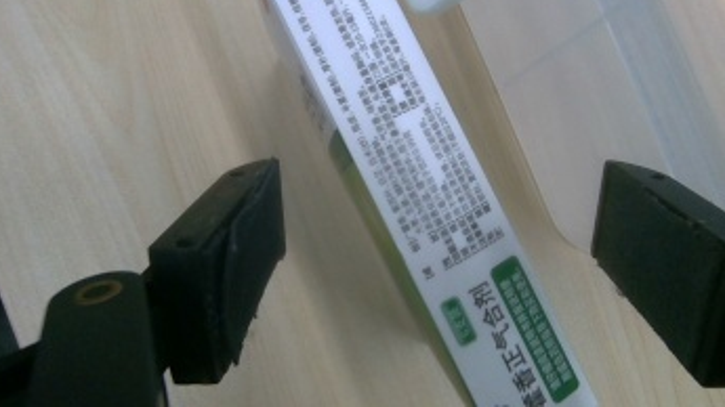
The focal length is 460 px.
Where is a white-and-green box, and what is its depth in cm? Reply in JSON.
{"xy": [415, 164], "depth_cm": 10.8}
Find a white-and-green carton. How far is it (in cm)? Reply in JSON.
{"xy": [404, 124], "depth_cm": 10.8}
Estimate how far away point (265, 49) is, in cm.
20.0
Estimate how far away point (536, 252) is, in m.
0.212
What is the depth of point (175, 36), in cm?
19.5
